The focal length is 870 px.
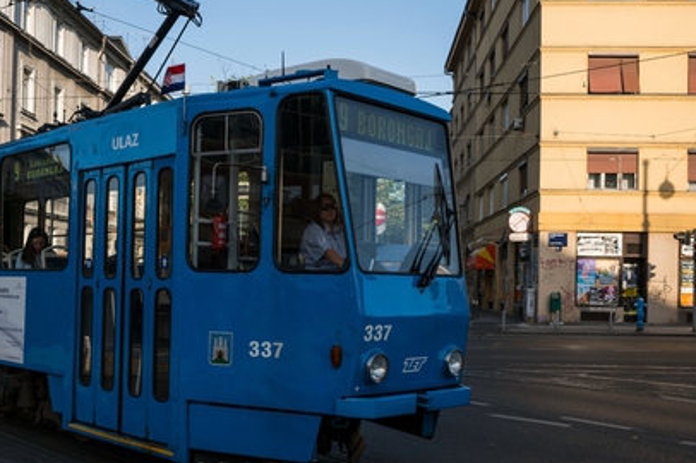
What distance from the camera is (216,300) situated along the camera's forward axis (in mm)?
6675

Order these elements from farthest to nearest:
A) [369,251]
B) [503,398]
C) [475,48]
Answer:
[475,48], [503,398], [369,251]

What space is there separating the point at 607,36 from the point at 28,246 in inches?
1184

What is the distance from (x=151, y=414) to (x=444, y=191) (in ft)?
10.0

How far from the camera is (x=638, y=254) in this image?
34.3 metres

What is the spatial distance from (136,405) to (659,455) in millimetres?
5154

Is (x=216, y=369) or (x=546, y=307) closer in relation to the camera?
(x=216, y=369)

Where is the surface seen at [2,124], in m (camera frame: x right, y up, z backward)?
(-15.95, 4.95, -39.52)

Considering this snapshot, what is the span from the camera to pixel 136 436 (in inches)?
284

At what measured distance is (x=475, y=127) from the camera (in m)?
53.4

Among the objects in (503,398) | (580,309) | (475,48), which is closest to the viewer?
(503,398)

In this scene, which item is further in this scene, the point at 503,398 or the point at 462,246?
the point at 503,398

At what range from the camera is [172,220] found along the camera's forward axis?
23.1ft

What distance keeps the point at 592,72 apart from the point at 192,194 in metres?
30.4

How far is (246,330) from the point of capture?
6.52 meters

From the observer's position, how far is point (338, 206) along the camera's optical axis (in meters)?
6.41

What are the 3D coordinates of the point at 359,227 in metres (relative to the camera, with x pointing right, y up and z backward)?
(0.08, 0.03, -6.42)

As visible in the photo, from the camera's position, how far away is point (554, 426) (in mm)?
10384

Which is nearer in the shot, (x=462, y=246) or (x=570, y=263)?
(x=462, y=246)

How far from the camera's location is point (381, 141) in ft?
22.6

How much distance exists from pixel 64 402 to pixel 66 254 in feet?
4.65

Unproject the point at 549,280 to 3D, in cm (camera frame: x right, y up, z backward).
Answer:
(774, -191, -3426)

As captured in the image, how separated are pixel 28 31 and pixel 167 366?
4010 cm
